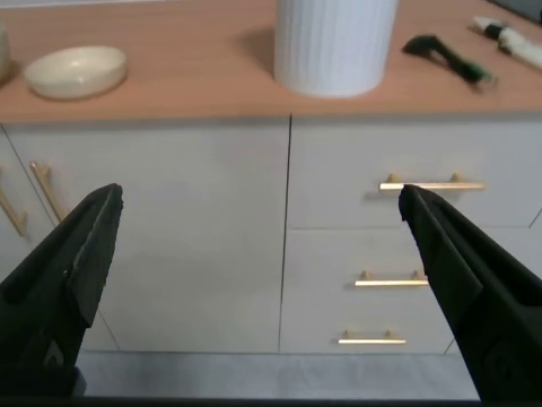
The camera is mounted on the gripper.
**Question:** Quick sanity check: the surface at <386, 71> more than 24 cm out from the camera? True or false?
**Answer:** true

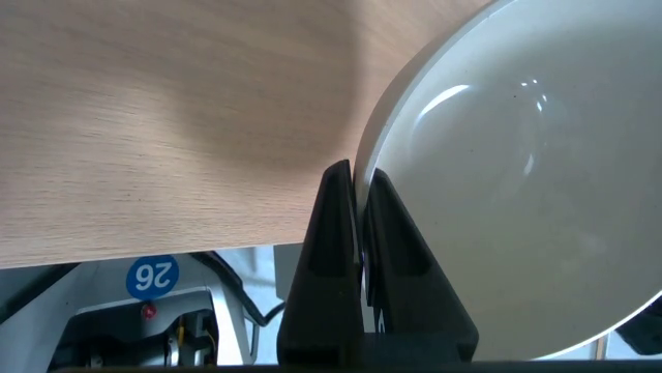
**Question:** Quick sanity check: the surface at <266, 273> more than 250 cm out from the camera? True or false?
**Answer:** false

